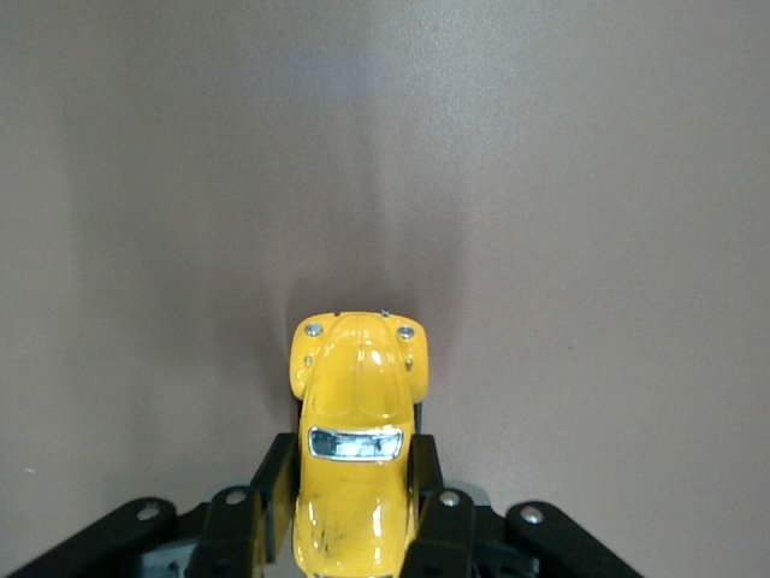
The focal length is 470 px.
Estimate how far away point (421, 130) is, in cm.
16.7
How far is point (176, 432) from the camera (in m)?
0.178
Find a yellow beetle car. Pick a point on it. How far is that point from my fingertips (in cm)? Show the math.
Where the fingertips would meet: at (357, 460), depth ≈ 16.4 cm
Yellow beetle car: at (356, 364), depth ≈ 14.2 cm
Forward = object depth − fingertip depth = 14.2 − 16.4 = -2.2 cm
Right of the fingertips ≈ 0.1 cm
Down from the fingertips ≈ -3.7 cm
Straight-line distance = √(forward² + right² + down²) = √((-2.2)² + 0.1² + (-3.7)²) = 4.3 cm
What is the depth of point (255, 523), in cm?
10.8
